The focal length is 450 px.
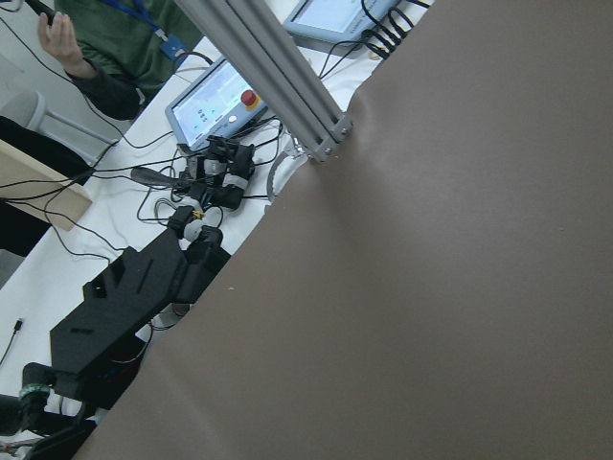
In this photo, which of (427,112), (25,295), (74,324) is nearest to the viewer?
(427,112)

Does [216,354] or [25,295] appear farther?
[25,295]

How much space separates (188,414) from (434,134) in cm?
42.4

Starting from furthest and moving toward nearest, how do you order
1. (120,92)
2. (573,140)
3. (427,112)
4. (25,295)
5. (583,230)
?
(120,92)
(25,295)
(427,112)
(573,140)
(583,230)

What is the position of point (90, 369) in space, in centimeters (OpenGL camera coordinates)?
(-28.8, -18.2, -59.2)

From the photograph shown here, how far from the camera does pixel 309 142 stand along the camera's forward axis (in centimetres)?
54.3

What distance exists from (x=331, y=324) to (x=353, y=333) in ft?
0.091

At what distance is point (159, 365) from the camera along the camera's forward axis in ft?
1.835

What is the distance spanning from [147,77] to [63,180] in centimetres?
48.6

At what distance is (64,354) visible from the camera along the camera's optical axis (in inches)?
24.36

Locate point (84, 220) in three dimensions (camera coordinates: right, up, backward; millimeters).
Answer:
(-517, 28, -1036)

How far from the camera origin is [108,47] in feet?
4.162

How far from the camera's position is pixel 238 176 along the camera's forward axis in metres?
0.763

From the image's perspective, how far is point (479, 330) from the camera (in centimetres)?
38.8

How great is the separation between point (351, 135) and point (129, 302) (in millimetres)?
371

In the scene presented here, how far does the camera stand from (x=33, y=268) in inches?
42.03

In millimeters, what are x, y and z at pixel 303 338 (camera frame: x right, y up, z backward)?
(-4, -113, -475)

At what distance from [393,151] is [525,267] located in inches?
8.00

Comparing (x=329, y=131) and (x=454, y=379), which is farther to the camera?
(x=329, y=131)

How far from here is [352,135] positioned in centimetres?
56.6

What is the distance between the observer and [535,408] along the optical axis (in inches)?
13.47

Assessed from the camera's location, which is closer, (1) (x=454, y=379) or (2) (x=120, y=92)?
(1) (x=454, y=379)

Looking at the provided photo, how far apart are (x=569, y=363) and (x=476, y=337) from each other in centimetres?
7.1
